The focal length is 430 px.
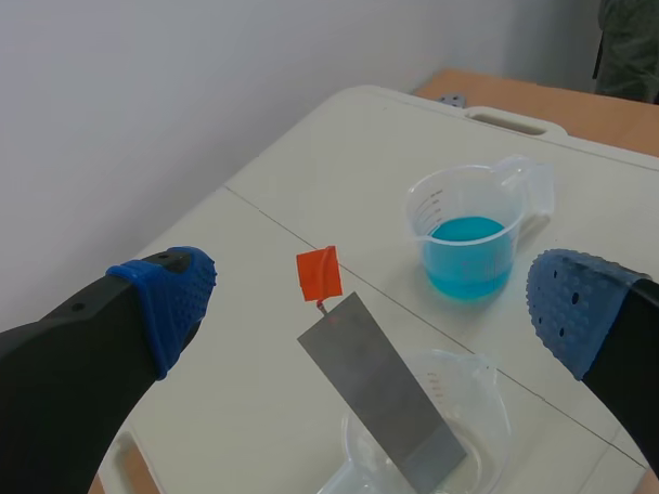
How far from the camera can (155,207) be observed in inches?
27.38

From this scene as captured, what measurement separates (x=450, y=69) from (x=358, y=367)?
96.6cm

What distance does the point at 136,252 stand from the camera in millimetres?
702

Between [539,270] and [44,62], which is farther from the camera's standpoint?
[44,62]

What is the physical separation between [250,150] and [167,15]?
24.6 centimetres

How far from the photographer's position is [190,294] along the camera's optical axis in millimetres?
105

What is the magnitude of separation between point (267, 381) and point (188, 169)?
0.449 m

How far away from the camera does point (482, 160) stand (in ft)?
1.561

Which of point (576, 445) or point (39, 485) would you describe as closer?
point (39, 485)

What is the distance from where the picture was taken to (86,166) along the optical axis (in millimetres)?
603

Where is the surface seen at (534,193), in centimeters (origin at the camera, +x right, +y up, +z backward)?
(18.2, 4.8, -37.5)

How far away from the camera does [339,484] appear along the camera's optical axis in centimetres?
30.5

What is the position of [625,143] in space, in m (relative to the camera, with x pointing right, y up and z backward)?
(0.504, 0.176, -0.716)

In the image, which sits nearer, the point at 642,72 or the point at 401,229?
the point at 401,229

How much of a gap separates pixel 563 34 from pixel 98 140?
1.452 m

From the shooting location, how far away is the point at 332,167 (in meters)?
0.553

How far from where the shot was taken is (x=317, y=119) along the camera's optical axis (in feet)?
2.097

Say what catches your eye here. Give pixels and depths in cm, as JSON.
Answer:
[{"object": "plate", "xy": [383, 395], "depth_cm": 26.1}]
